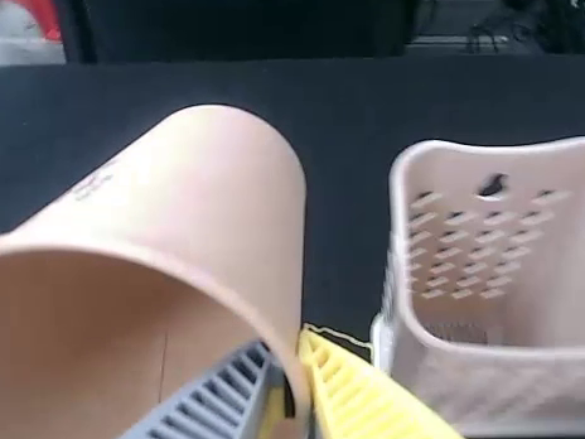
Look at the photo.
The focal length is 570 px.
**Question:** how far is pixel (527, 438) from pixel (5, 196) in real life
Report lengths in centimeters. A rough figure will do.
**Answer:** 34 cm

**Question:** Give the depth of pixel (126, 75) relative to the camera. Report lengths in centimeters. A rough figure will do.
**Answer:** 42 cm

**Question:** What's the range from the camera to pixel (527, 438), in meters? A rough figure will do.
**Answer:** 0.29 m

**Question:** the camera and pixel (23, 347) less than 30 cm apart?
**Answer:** Yes

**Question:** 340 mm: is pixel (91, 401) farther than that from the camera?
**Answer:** No

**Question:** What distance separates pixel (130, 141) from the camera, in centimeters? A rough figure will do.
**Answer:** 39 cm

